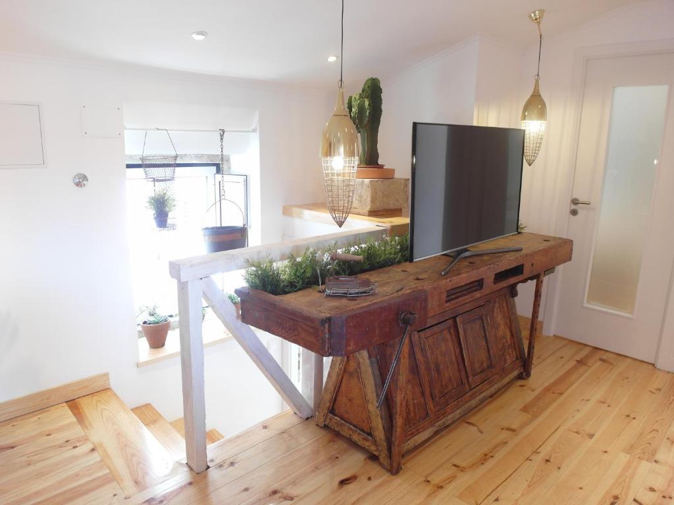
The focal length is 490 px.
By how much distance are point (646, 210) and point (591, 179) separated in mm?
393

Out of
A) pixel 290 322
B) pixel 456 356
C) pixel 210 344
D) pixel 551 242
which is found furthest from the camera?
pixel 210 344

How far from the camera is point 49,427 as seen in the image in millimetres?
2781

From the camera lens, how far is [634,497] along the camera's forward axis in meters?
1.95

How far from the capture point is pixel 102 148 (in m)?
2.97

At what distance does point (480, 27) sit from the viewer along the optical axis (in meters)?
3.07

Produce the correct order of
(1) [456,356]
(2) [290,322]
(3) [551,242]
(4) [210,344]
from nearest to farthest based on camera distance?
1. (2) [290,322]
2. (1) [456,356]
3. (3) [551,242]
4. (4) [210,344]

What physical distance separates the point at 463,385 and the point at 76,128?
2590mm

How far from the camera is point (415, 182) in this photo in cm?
205

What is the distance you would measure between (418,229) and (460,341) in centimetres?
67

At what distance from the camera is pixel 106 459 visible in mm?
2508

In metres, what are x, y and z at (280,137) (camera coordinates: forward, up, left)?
(3.94, 0.93, 0.45)

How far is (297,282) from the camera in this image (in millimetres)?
1984

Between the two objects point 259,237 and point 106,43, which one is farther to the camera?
point 259,237

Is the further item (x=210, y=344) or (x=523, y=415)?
(x=210, y=344)

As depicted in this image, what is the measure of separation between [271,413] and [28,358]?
6.65 feet

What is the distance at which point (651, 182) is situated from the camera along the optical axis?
3.12 metres

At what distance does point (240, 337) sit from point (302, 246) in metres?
0.51

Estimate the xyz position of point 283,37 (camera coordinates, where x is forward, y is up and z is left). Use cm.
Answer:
(280, 123, 31)

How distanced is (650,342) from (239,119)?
3247mm

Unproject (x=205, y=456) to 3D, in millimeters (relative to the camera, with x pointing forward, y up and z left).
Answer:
(2018, -841, 543)

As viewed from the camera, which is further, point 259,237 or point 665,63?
point 259,237

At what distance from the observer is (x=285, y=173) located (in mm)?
4016
